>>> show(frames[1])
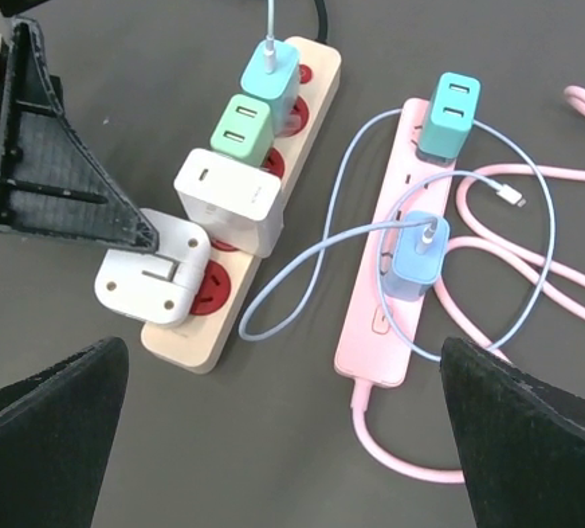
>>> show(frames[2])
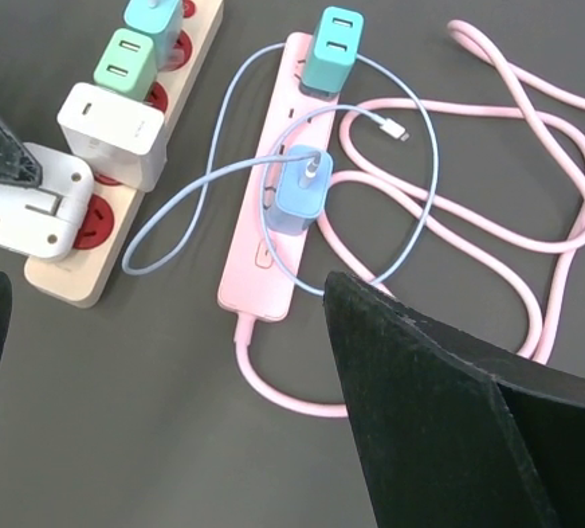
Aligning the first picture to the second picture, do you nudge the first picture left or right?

left

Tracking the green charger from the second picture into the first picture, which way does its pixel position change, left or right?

right

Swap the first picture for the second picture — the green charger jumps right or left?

left

